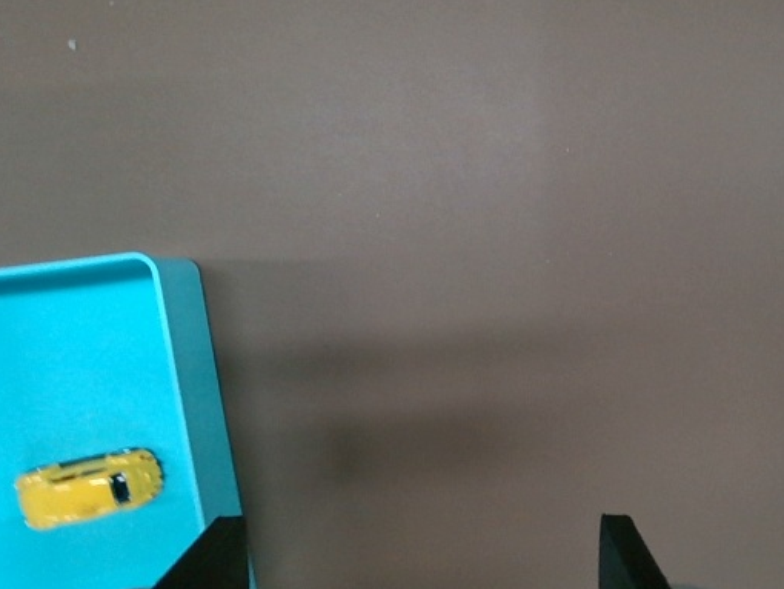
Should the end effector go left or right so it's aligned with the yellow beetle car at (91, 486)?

The yellow beetle car at (91, 486)? left.

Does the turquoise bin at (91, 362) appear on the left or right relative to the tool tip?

My answer: left.

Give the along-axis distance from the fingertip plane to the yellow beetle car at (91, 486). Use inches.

Around 11 in forward.

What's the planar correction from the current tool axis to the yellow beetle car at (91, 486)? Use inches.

It's 11 in left and 4 in down.

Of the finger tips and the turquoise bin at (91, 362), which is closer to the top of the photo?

The turquoise bin at (91, 362) is nearer the top of the photo than the finger tips.

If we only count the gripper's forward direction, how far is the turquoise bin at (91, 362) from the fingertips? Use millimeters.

Something like 322 mm.

